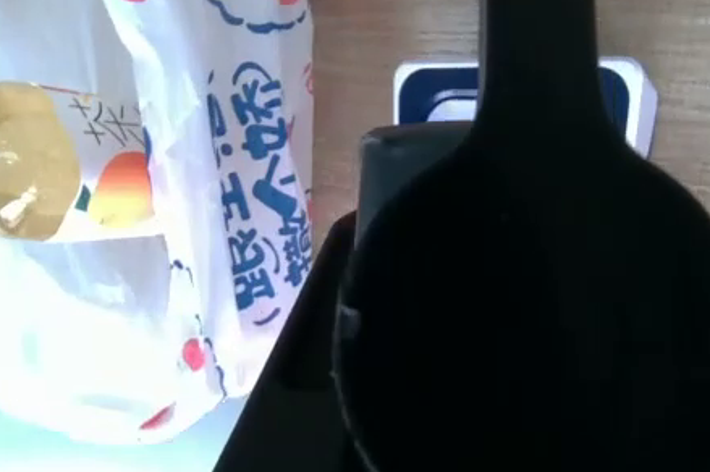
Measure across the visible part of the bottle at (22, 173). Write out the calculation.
True size ≈ 6.6 cm
Edges: (22, 83), (22, 238)
Size in pixels = 238 − 83 = 155 px
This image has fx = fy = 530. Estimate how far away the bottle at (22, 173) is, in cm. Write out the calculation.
Depth = focal length × true size ÷ size in pixels = 530 × 6.6 ÷ 155 = 22.6 cm
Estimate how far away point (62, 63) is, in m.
0.316
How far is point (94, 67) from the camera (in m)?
0.325
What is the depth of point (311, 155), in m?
0.281
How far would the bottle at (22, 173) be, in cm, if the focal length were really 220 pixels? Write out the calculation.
Depth = focal length × true size ÷ size in pixels = 220 × 6.6 ÷ 155 = 9.4 cm
